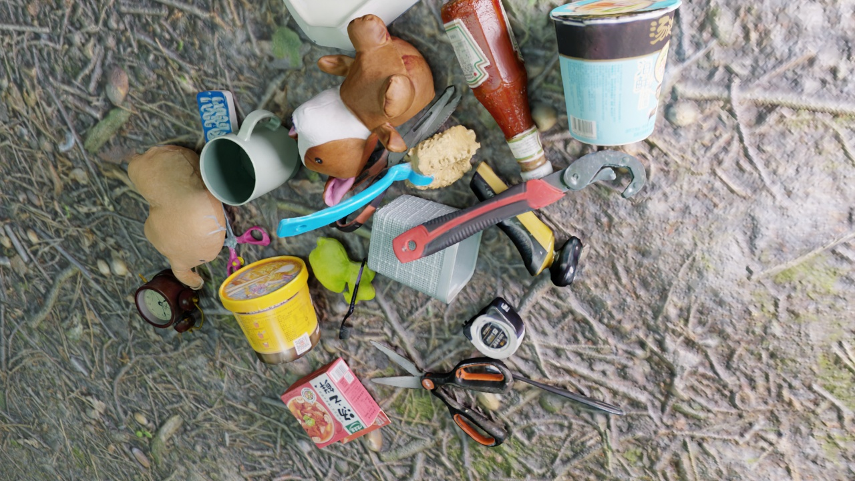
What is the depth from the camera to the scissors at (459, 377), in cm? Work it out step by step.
Opposite edges: (371, 341), (505, 439)
True size across the view ≈ 22.4 cm
Size in the image = √((505 - 371)² + (439 - 341)²) = 166 px
Focal length ≈ 610 px
Distance = focal length × true size / size in the image = 610 × 22.4 / 166 = 82.3 cm
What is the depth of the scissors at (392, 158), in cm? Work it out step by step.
Opposite edges: (452, 85), (338, 230)
True size across the view ≈ 21.7 cm
Size in the image = √((452 - 338)² + (230 - 85)²) = 184 px
Distance = focal length × true size / size in the image = 610 × 21.7 / 184 = 71.9 cm
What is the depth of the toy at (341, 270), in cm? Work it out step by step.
Opposite edges: (314, 248), (372, 299)
True size across the view ≈ 10.4 cm
Size in the image = √((372 - 314)² + (299 - 248)²) = 77 px
Distance = focal length × true size / size in the image = 610 × 10.4 / 77 = 82.4 cm
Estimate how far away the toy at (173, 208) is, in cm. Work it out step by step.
Opposite edges: (136, 155), (201, 288)
True size across the view ≈ 20.9 cm
Size in the image = √((201 - 136)² + (288 - 155)²) = 148 px
Distance = focal length × true size / size in the image = 610 × 20.9 / 148 = 86.1 cm
